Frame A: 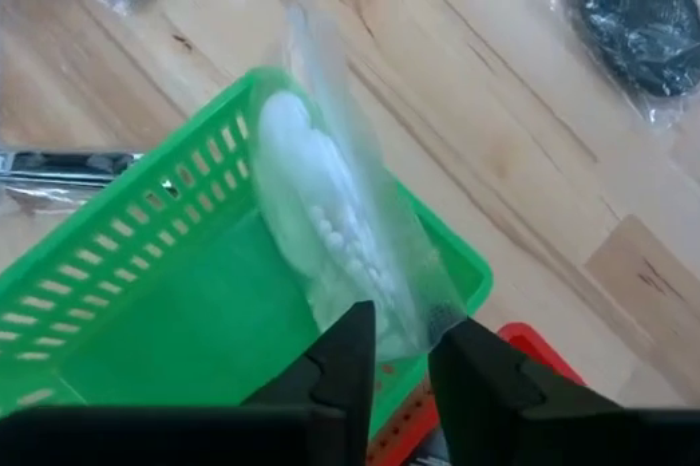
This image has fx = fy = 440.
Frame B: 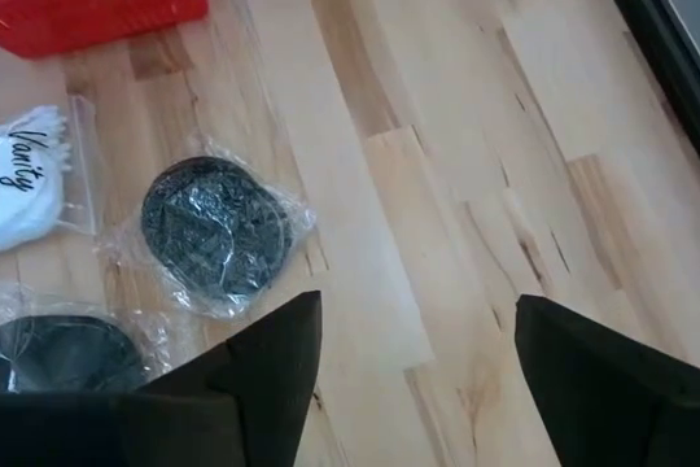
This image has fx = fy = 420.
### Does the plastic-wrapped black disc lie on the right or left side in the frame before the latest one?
Right.

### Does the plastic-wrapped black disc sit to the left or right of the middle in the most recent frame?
Left.

